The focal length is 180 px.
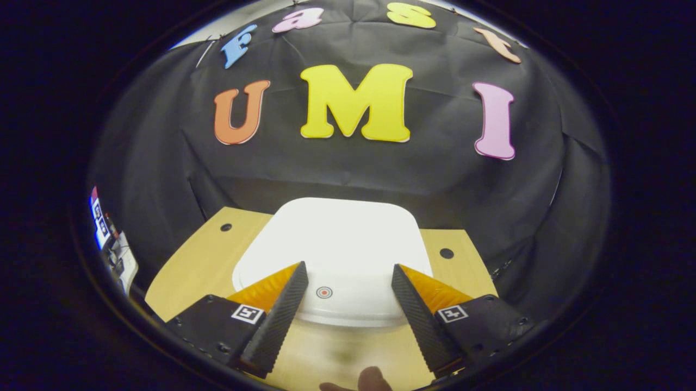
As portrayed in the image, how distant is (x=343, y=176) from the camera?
56.2 centimetres

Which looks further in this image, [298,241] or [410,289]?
[298,241]

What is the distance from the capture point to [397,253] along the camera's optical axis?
172 millimetres

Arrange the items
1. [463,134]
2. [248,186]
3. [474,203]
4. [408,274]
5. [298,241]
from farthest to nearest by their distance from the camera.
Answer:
[248,186]
[474,203]
[463,134]
[298,241]
[408,274]

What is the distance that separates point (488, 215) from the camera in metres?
0.53

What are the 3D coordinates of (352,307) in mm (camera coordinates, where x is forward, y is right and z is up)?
(118, 2, -99)

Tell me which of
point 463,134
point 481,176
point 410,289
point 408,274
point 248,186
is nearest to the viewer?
point 410,289

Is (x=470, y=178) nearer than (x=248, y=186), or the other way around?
(x=470, y=178)

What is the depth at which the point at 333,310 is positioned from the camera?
4.52 inches

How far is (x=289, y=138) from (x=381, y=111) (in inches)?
12.60

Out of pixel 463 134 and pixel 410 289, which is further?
pixel 463 134

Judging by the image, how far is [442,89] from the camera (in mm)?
362

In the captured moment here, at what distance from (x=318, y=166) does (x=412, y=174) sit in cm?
30.9

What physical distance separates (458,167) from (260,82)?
0.79 meters

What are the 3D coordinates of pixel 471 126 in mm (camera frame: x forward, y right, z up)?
(385, 378, 262)

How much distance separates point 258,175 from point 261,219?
0.684ft

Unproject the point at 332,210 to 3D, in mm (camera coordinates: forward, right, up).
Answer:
(245, -24, -15)

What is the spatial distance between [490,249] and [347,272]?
0.80 m

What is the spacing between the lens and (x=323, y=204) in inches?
10.23

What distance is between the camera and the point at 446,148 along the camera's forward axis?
448 millimetres

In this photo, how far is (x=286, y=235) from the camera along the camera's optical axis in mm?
193

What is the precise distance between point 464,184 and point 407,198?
0.702ft

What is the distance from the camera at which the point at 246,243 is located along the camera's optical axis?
0.52 m
